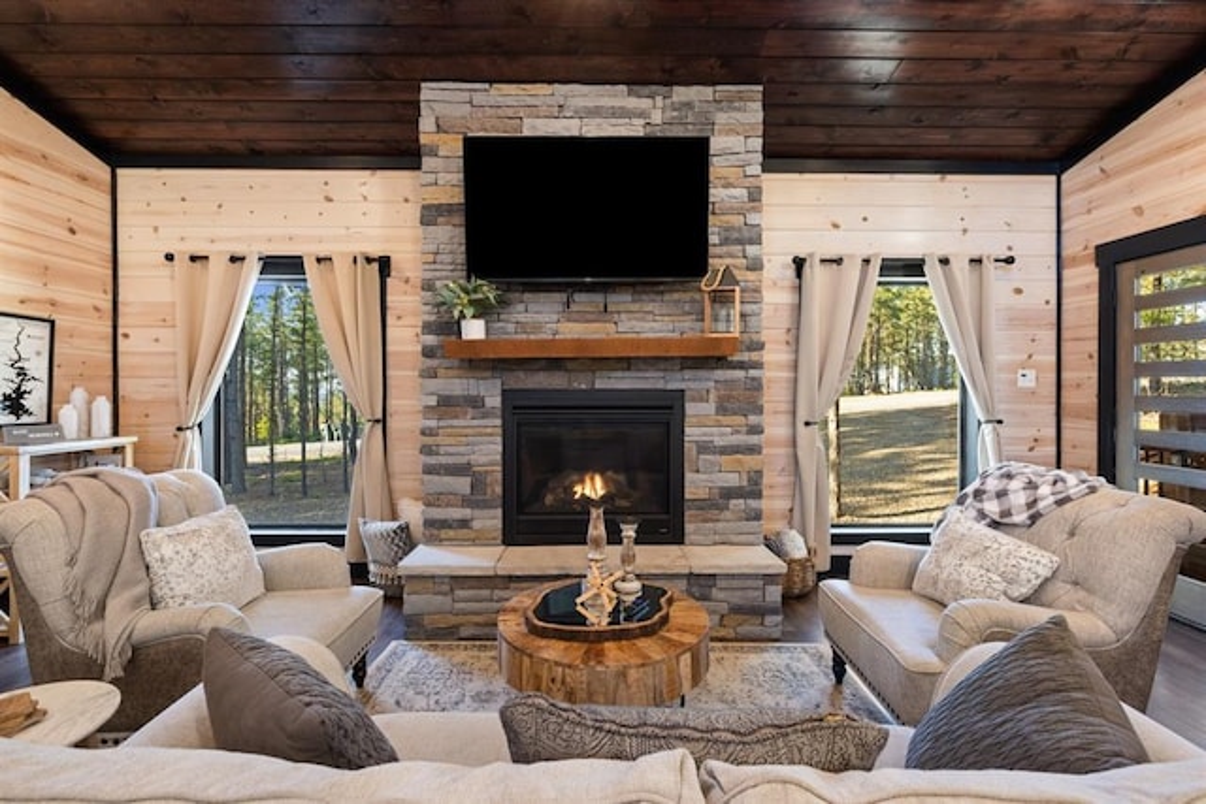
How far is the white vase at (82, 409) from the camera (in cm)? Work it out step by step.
Opposite edges: (80, 385), (80, 438)
Real span ≈ 32.0 cm
Apparent span = 438 - 385 = 53 px
Focal length ≈ 660 px
Depth = focal length * real span / apparent span = 660 * 32.0 / 53 = 398.5 cm
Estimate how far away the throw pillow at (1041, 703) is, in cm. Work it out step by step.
Opposite edges: (905, 755), (1148, 755)
Real span ≈ 39.3 cm
Apparent span = 1148 - 905 = 243 px
Depth = focal length * real span / apparent span = 660 * 39.3 / 243 = 106.7 cm
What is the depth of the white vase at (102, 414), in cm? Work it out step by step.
Opposite edges: (101, 394), (101, 438)
Real span ≈ 26.7 cm
Apparent span = 438 - 394 = 44 px
Depth = focal length * real span / apparent span = 660 * 26.7 / 44 = 400.5 cm
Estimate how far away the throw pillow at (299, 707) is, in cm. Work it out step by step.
Opposite edges: (208, 720), (396, 751)
Real span ≈ 31.0 cm
Apparent span = sqrt((396 - 208)^2 + (751 - 720)^2) = 191 px
Depth = focal length * real span / apparent span = 660 * 31.0 / 191 = 107.1 cm
